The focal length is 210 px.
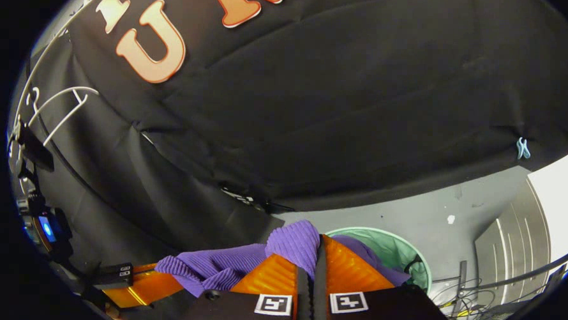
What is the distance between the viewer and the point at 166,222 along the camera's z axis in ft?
2.72

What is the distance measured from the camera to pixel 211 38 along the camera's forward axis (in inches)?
18.92

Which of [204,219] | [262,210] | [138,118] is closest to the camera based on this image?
[138,118]

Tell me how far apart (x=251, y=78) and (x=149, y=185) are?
2.326 feet

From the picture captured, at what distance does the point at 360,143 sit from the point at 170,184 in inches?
34.41

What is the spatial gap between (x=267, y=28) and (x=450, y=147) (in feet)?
2.88

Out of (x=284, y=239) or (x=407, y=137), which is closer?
(x=284, y=239)

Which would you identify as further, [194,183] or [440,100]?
[194,183]

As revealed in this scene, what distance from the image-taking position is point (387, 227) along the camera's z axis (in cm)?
88.0

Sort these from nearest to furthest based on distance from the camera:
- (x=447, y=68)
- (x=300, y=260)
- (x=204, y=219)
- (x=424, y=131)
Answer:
(x=300, y=260) → (x=447, y=68) → (x=424, y=131) → (x=204, y=219)

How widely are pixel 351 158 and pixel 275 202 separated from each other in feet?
1.82

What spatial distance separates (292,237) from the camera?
128 millimetres

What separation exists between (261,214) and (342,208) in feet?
1.50

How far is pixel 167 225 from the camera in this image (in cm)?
83.5

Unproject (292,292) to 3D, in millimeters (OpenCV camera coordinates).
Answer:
(2, 72, 78)

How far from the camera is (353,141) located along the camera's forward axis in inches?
28.57

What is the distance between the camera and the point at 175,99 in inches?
26.47

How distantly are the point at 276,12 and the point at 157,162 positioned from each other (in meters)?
0.85

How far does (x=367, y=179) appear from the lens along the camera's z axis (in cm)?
88.6

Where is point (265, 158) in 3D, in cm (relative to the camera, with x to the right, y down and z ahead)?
(-8.0, -0.9, 85.5)

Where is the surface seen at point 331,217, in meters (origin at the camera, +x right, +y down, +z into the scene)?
(0.261, 0.370, 1.082)

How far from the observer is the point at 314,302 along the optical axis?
0.07 m

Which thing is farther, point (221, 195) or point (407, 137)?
point (221, 195)
